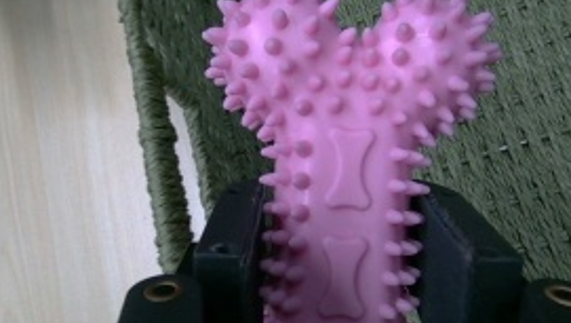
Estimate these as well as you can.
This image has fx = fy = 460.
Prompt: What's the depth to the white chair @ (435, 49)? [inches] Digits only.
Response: Not found

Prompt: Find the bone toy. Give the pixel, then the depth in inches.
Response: (348, 172), 2.9in

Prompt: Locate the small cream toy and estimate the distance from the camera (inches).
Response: Small cream toy not found

